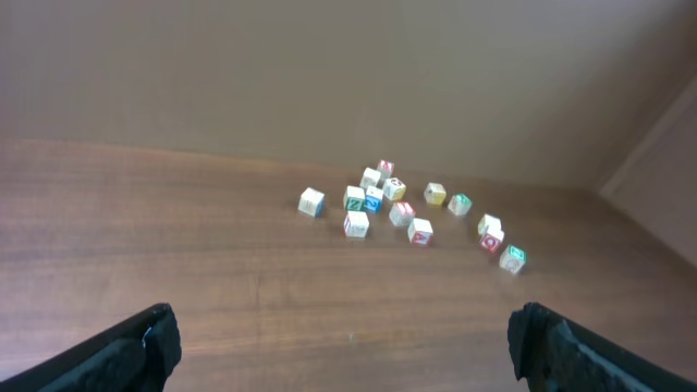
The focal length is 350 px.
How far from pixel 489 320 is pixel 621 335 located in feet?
0.76

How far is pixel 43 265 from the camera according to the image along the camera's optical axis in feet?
1.26

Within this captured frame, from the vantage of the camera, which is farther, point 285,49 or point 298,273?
point 285,49

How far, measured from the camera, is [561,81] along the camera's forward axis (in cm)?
72.8

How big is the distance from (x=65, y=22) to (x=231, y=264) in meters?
0.40

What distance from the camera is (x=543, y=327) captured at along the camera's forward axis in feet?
0.28

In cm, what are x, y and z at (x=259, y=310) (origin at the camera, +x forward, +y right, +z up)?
(40.9, -10.4, -13.2)

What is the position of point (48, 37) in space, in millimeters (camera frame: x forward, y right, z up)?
(481, -413, 219)

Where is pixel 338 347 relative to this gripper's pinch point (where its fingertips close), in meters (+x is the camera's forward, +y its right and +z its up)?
(0.302, -0.012, -0.136)

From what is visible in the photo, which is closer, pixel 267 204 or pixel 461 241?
pixel 267 204

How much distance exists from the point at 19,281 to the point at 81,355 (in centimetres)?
42.0

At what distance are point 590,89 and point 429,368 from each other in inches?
27.81

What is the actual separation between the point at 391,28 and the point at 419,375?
20.18 inches

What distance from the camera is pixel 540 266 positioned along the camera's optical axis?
63.0 centimetres

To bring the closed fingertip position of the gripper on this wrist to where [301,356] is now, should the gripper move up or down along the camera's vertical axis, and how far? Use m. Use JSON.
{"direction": "down", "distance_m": 0.137}

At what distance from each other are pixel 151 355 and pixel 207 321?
0.33 m

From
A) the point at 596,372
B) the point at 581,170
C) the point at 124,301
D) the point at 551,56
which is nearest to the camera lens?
the point at 596,372

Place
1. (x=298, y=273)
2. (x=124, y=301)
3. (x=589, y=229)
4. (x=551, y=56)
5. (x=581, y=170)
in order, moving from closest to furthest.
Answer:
(x=124, y=301), (x=298, y=273), (x=551, y=56), (x=589, y=229), (x=581, y=170)

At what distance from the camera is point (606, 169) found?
94.5 centimetres

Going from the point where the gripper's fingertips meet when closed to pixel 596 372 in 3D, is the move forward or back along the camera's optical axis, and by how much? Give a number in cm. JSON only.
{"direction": "back", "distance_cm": 2.8}

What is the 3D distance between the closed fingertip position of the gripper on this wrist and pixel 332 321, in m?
0.35

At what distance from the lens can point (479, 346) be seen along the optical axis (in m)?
0.45

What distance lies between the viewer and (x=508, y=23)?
0.62 metres

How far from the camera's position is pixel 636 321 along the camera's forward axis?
1.889 feet

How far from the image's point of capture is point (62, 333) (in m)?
0.33

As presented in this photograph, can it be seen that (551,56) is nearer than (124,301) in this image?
No

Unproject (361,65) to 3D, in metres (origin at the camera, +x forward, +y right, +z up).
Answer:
(0.610, 0.020, 0.226)
